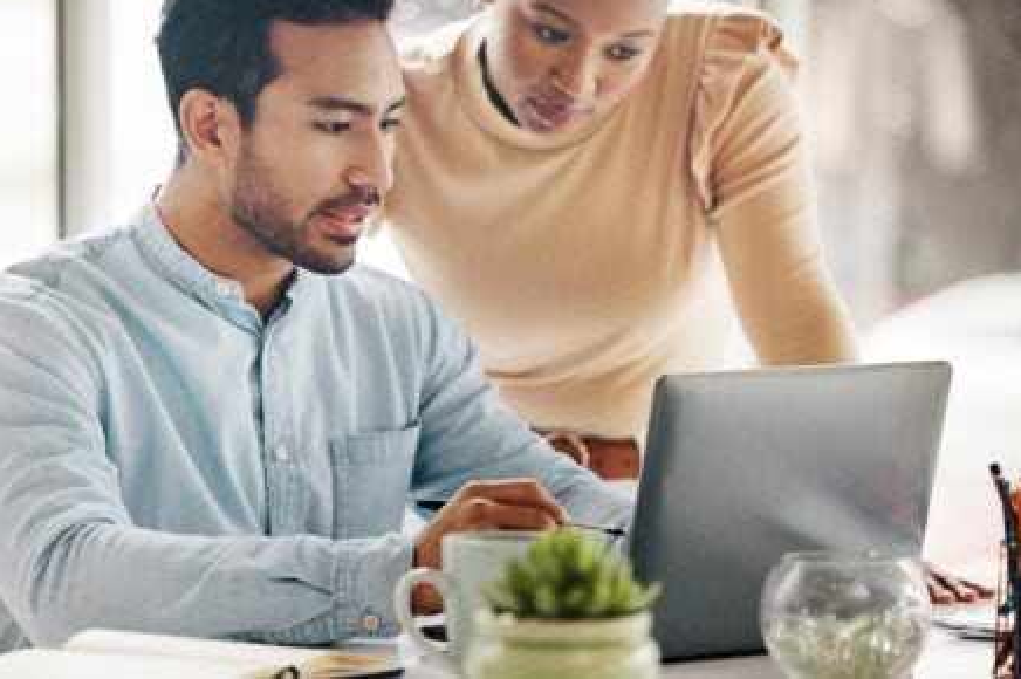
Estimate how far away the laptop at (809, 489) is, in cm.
239.3
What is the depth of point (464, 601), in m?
2.234
